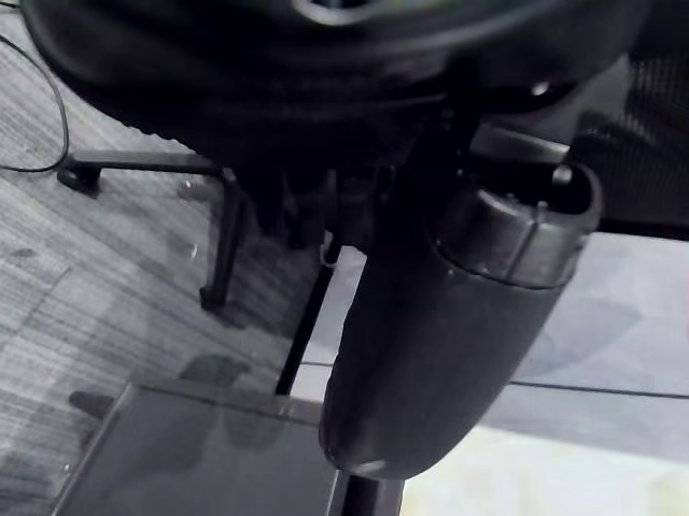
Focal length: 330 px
Is the gap between the camera and the surface at [117, 319] smaller than 1000 millimeters? Yes or no? -> Yes.
Is the gap between the camera and the surface at [143, 27] smaller than 80 millimeters? Yes or no? -> Yes.
Is the gap between the camera and the surface at [289, 449] smaller than 370 millimeters? Yes or no? -> Yes.
Is the gap between the camera and the surface at [32, 253] smaller than 880 millimeters? Yes or no? -> Yes.
Is the gap between the camera and the surface at [575, 40] smaller than 24 millimeters? Yes or no? -> No.
